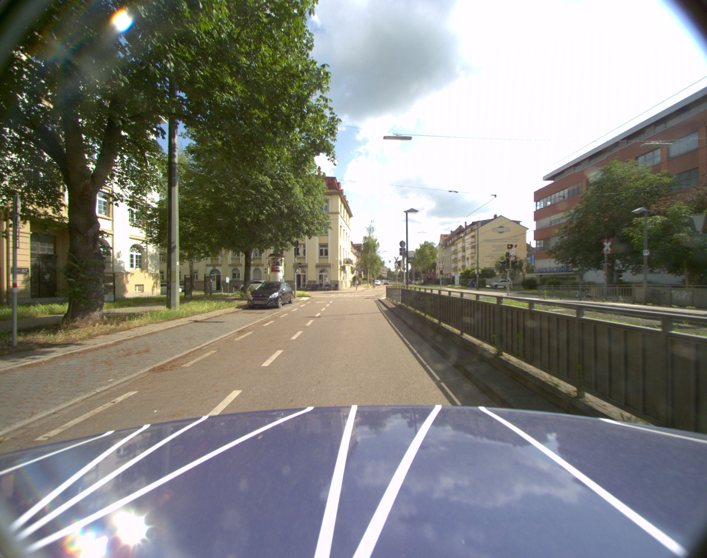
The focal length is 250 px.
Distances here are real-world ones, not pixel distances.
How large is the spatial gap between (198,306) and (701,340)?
1868 centimetres

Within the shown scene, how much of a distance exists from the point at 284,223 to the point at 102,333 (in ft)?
36.2

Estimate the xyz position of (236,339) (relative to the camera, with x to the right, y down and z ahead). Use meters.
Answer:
(-3.44, 1.67, 7.18)

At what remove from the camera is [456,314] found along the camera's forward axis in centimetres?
556

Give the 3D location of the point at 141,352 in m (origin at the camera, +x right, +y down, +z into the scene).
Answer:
(-5.06, 1.67, 5.90)

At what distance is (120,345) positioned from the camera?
6257mm

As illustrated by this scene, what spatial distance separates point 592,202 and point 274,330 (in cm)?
3249

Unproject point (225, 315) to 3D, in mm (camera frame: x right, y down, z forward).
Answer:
(-5903, 1537, 11368)

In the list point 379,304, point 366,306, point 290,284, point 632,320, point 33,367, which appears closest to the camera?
point 33,367

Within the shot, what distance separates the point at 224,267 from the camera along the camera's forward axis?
40.2 m

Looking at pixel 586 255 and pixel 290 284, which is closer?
pixel 586 255

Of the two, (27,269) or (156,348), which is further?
(27,269)

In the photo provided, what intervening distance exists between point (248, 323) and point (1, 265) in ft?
53.8

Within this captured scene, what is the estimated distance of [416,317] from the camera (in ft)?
28.4

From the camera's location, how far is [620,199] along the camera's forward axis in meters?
22.4

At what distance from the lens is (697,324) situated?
322 inches

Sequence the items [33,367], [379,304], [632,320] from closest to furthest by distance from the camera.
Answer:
[33,367] < [632,320] < [379,304]

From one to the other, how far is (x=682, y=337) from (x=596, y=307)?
5.94 m

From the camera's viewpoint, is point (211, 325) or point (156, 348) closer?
point (156, 348)

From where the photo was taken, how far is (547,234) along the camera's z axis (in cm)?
5058

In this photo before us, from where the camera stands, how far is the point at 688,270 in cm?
1868

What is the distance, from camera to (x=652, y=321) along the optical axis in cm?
941

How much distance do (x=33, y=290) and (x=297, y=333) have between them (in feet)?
66.0
